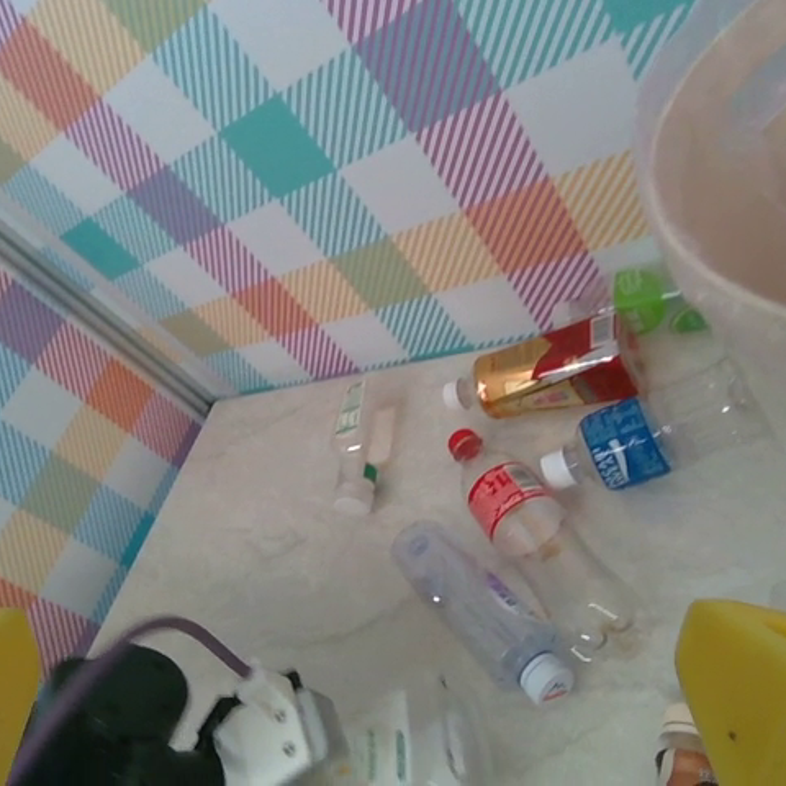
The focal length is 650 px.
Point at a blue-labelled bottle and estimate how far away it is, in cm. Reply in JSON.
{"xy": [634, 441], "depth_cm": 46.8}
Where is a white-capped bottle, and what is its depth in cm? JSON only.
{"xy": [513, 645], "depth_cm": 44.2}
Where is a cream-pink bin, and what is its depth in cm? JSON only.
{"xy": [757, 99], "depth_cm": 30.0}
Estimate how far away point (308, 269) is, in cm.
74.2
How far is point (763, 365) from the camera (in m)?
0.214
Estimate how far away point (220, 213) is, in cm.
71.5
